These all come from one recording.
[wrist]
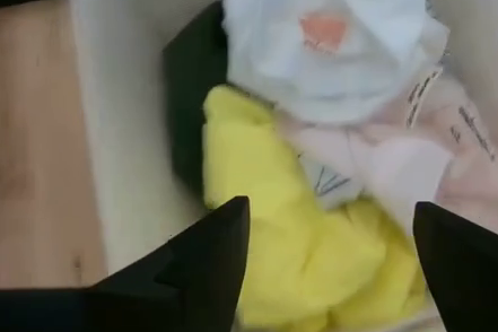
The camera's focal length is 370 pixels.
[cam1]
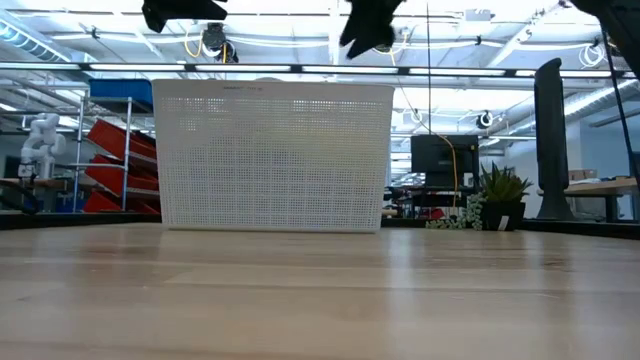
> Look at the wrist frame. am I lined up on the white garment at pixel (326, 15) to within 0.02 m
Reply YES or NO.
NO
